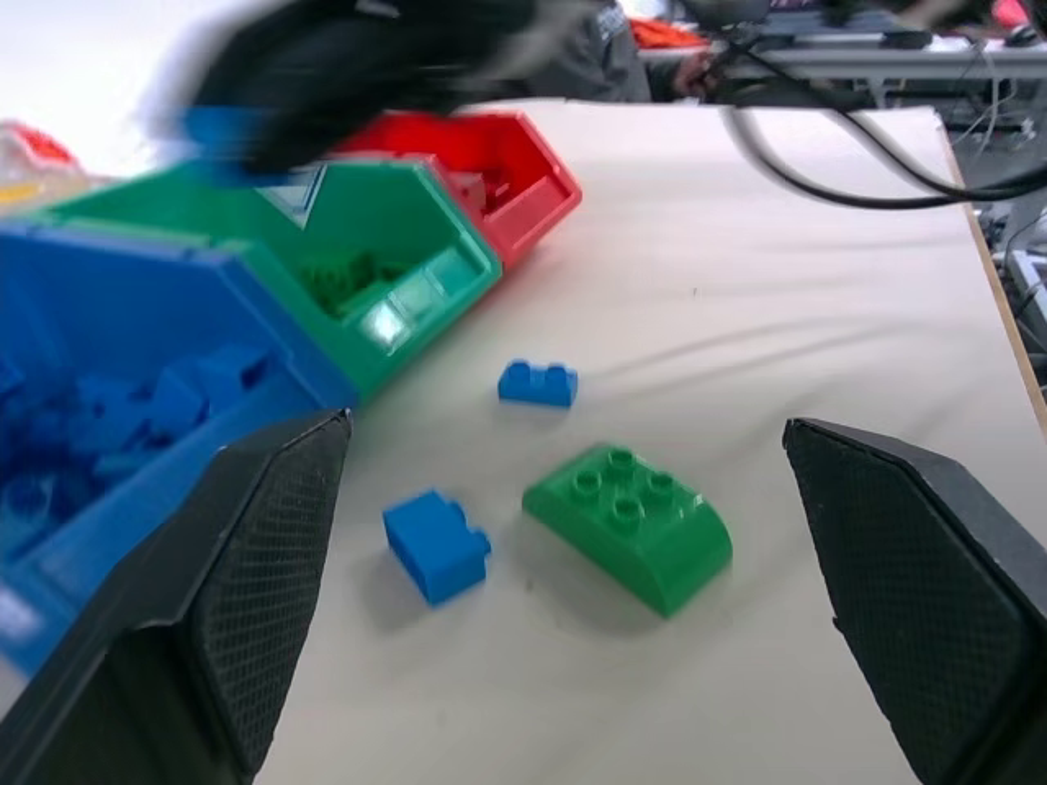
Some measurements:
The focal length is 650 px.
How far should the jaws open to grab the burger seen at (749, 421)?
I can't see the burger here.

